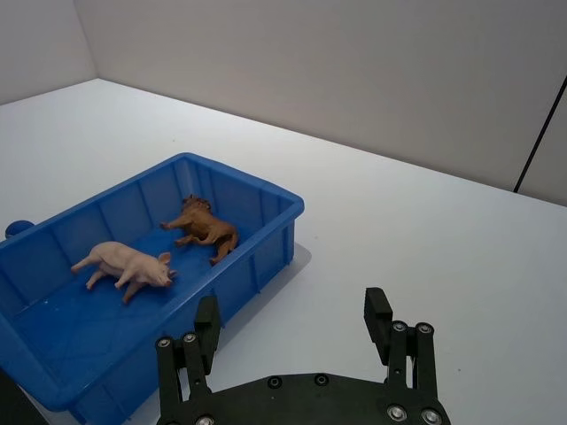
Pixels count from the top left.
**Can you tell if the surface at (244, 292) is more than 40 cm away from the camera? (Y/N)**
N

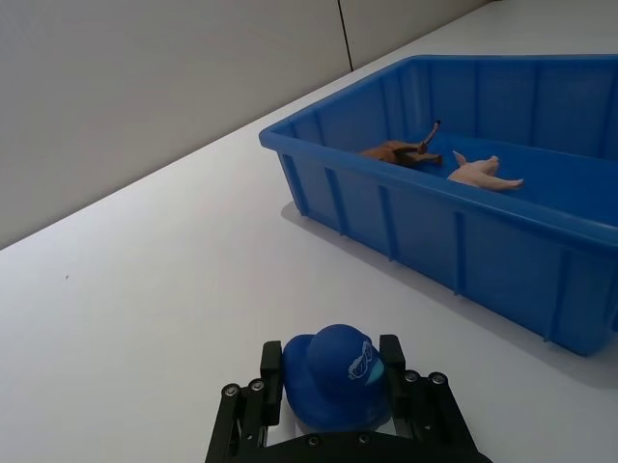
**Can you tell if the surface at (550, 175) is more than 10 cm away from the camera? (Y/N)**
Y

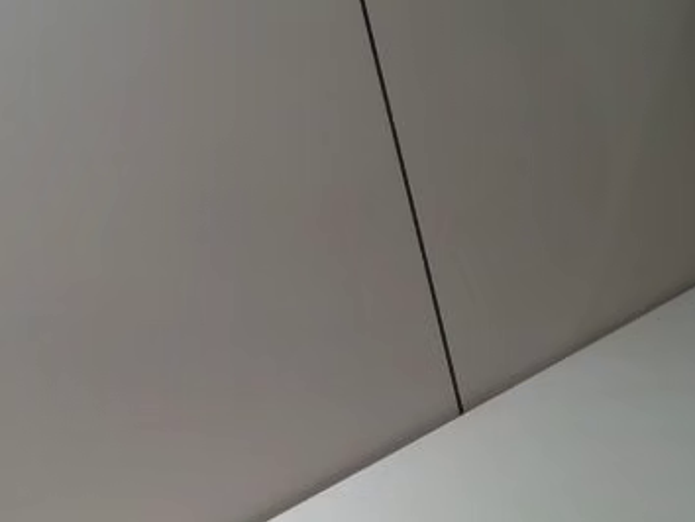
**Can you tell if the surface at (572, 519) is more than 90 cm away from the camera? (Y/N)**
N

